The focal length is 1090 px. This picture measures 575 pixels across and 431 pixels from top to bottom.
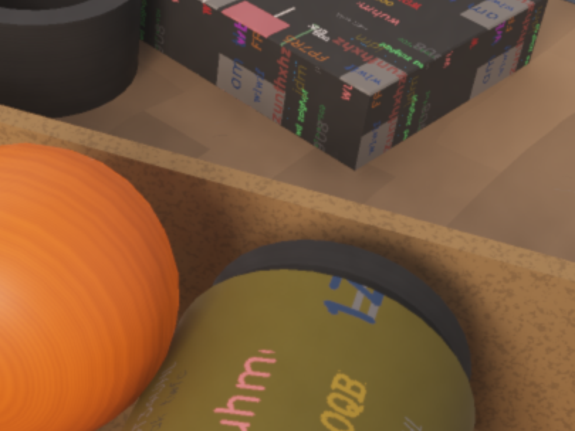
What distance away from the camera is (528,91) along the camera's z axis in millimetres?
546

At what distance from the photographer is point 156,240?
0.269 metres

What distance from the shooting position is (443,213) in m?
0.462

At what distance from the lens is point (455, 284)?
33.4cm

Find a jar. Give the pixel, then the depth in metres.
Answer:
(300, 399), 0.252 metres

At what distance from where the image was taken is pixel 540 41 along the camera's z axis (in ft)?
1.928

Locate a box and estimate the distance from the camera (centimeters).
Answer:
(317, 7), 50.3 centimeters

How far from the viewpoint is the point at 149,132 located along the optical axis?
1.576ft

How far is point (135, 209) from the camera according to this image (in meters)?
0.267
